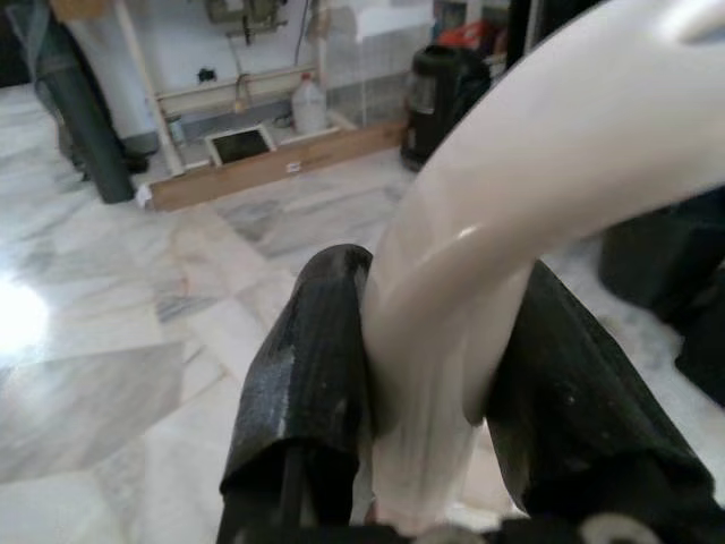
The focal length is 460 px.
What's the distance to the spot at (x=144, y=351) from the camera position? 1.105 m.
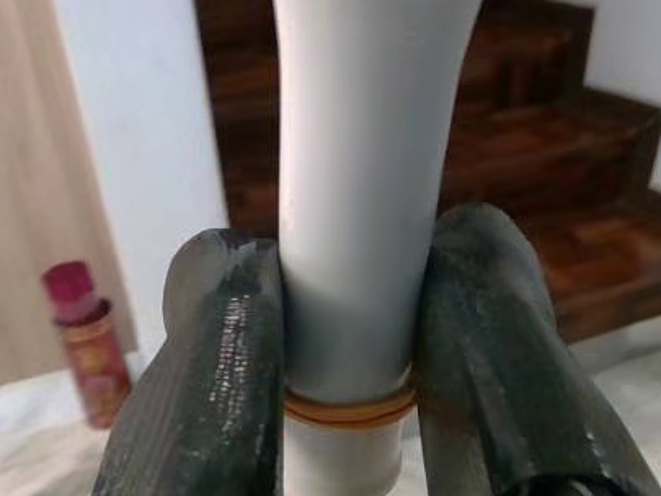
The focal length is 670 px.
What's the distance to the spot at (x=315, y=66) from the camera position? 0.070 m.
